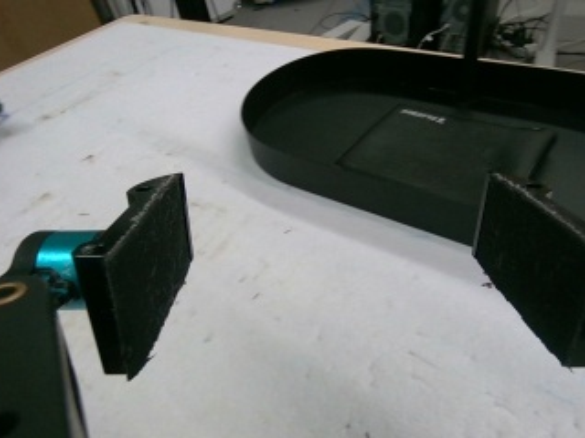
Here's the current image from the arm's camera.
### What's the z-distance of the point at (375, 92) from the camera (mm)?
342 mm

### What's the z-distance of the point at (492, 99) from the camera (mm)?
305 mm

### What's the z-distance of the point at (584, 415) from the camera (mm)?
151 mm

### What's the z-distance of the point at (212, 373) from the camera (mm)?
183 mm

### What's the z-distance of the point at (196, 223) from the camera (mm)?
259 mm

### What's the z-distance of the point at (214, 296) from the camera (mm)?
215 mm

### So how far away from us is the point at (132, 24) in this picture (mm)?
607 mm

